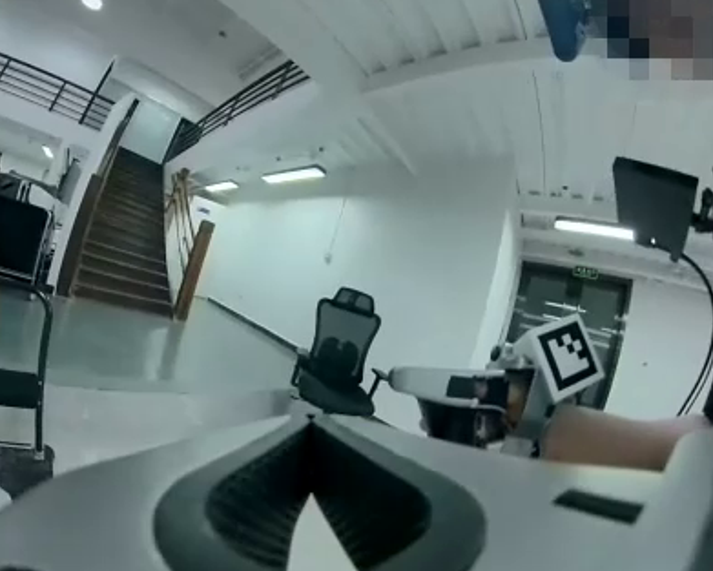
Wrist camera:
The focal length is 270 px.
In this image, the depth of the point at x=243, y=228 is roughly 4.7 m.
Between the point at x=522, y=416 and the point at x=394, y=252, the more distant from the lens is the point at x=394, y=252.
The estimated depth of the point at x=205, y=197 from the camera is 4.8 m.
